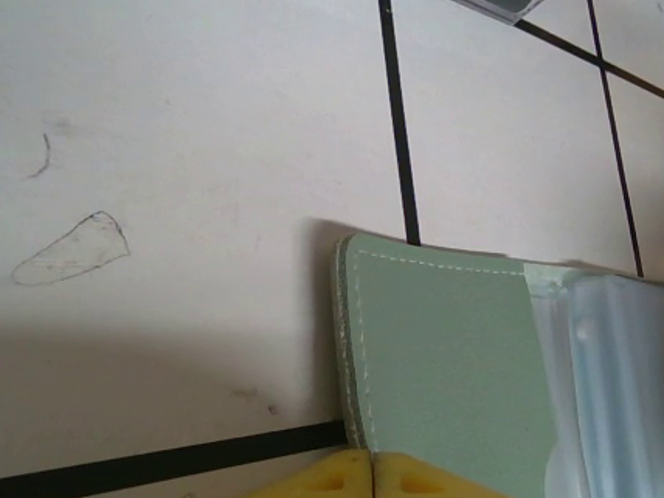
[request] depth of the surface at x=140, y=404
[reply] ~0.084 m
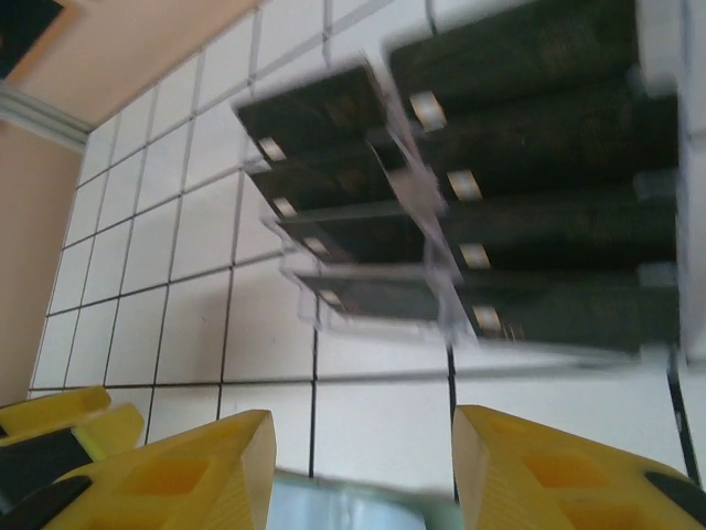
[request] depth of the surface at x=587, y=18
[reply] ~0.135 m
